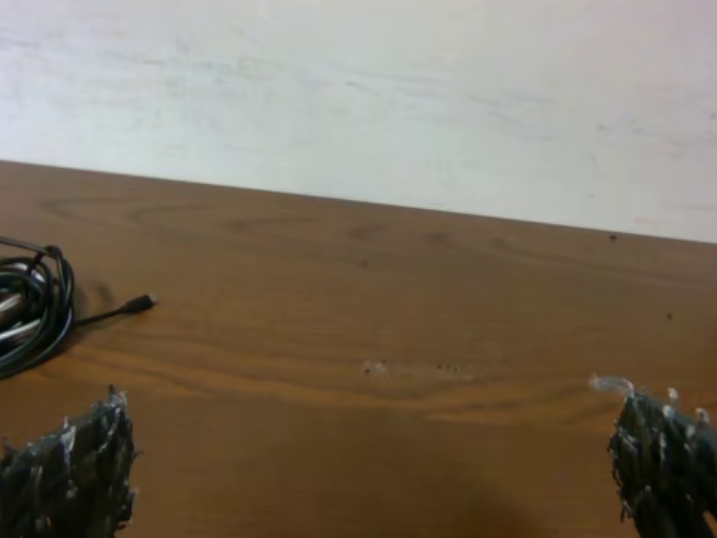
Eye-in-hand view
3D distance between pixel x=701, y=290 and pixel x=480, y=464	0.393 m
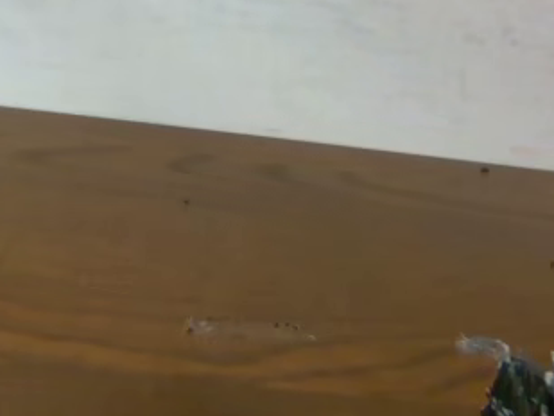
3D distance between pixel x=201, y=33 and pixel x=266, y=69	0.073 m
